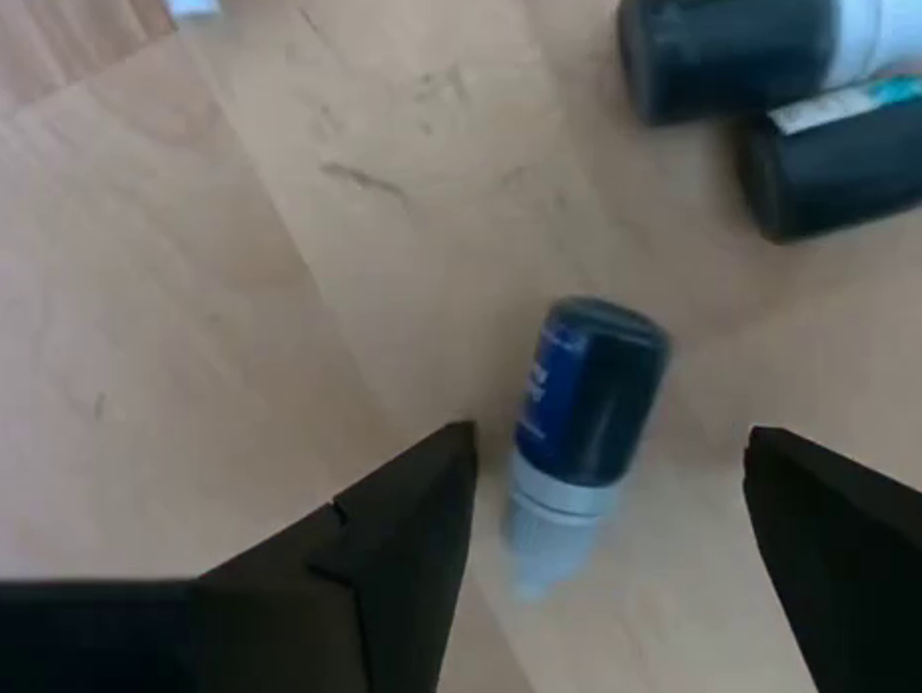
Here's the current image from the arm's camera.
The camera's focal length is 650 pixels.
(1) Distance of the small blue-labelled bottle at column 581, row 402 from the lens?
Solution: 9.4cm.
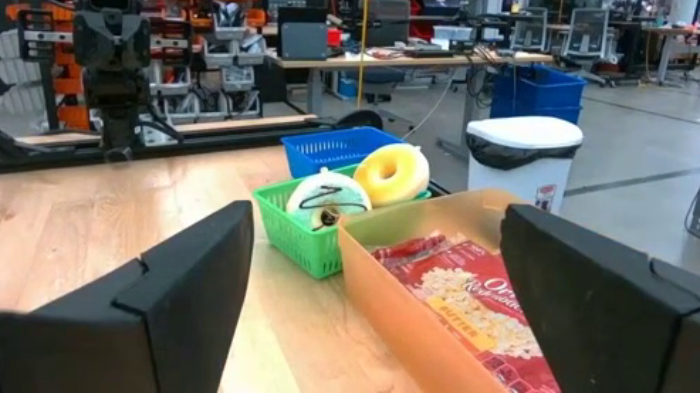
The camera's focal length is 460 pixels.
(2) Distance of the yellow donut at column 392, row 173 from the lens?
Solution: 48.4cm.
